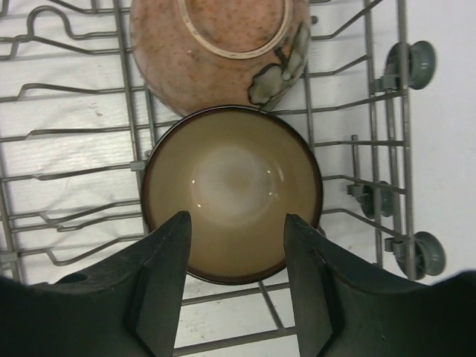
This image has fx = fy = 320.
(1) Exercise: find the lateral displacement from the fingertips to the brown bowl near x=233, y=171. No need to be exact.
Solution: left by 4 millimeters
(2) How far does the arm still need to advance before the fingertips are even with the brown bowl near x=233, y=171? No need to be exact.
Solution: 79 millimeters
